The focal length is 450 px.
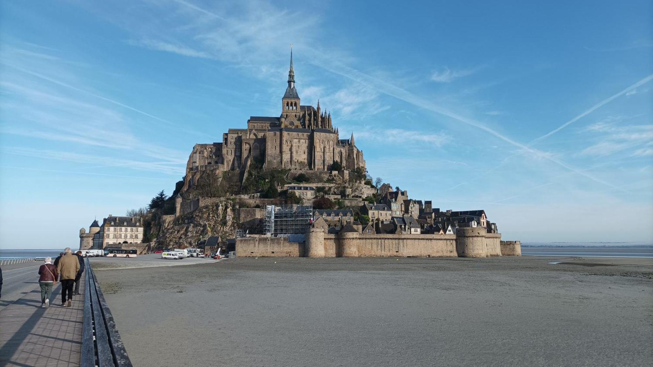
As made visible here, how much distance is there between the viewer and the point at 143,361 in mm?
8625

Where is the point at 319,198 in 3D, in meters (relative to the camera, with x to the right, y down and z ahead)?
(-0.98, 2.15, 65.62)

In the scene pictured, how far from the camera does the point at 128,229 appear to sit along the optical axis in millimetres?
71062

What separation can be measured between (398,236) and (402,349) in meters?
44.7

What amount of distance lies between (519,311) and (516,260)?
4211 cm

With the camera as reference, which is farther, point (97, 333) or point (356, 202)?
point (356, 202)

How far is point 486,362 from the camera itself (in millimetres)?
9039

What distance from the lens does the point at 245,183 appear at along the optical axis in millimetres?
71500

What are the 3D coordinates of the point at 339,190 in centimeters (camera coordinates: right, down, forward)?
(198, 110, 6900)

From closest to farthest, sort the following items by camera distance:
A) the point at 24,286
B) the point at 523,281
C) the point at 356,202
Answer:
the point at 24,286
the point at 523,281
the point at 356,202

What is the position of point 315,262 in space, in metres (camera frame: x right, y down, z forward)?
(-1.10, 7.68, 43.69)

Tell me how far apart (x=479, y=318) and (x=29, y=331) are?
1158 cm

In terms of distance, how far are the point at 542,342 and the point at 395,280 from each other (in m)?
14.8

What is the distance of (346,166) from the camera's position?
78.3 m

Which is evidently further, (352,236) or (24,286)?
(352,236)

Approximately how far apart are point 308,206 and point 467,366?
5132 centimetres

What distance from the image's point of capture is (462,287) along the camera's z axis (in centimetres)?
2189

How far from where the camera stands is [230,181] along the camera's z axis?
243 ft

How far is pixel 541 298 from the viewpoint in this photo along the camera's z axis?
60.1 ft

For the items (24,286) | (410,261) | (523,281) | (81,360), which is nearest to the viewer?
(81,360)

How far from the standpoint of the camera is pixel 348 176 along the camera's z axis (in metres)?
73.6

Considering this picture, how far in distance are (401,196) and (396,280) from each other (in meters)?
48.3
